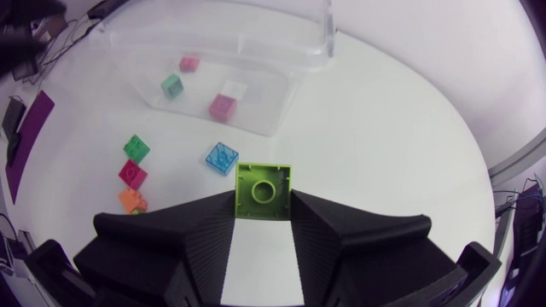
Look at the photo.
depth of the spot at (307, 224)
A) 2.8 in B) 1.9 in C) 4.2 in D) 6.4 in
A
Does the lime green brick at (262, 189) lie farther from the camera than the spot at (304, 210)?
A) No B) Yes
B
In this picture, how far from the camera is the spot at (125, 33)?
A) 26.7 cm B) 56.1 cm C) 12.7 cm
C
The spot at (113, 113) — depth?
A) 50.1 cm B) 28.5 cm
B
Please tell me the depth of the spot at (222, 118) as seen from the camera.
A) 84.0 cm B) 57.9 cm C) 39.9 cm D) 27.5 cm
D
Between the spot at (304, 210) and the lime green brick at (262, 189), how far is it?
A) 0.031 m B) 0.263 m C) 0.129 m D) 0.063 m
A
